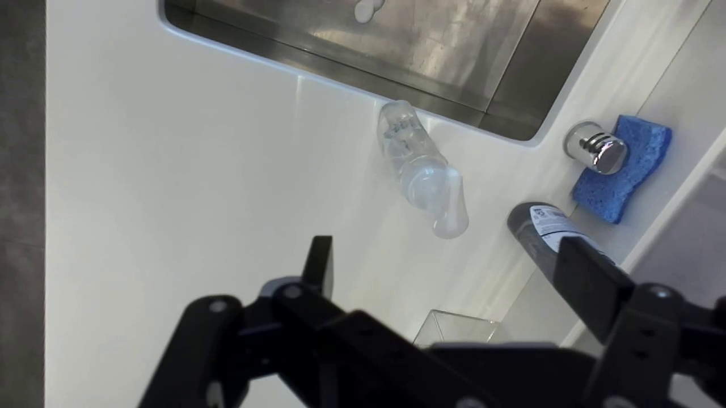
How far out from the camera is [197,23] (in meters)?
0.521

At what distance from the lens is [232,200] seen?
18.27 inches

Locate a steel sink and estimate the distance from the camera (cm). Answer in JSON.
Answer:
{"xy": [454, 45], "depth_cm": 57.4}

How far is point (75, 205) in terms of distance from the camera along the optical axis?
446 millimetres

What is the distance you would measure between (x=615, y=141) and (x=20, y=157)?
153.4cm

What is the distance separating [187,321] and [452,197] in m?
0.214

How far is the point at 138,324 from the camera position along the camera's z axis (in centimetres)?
53.5

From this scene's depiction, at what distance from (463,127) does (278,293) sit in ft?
1.252

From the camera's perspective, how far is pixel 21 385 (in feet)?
5.543

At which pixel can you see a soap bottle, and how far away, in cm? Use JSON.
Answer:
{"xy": [541, 238], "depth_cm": 44.5}

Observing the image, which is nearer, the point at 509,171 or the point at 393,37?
the point at 509,171

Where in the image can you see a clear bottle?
(417, 156)

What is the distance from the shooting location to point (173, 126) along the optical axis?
0.417 metres

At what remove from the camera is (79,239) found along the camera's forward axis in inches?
18.34

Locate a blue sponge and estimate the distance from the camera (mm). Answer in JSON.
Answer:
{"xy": [641, 158], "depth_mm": 424}

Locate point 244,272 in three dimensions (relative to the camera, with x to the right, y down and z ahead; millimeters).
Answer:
(-151, 83, 513)

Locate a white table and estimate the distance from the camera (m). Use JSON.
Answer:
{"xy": [171, 187], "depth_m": 0.448}

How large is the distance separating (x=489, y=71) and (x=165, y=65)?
1.387 feet

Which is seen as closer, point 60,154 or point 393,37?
point 60,154

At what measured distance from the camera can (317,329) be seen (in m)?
0.094

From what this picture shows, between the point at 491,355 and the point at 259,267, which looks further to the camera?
the point at 259,267

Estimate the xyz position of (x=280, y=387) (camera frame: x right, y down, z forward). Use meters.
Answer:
(-0.131, 0.277, 0.631)
